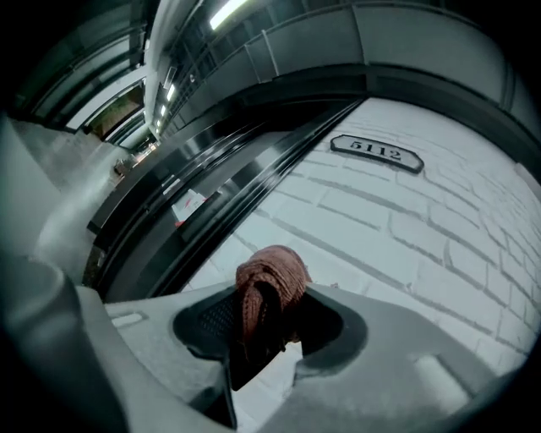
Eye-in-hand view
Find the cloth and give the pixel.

(275, 273)

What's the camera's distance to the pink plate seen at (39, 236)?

This photo doesn't show any pink plate.

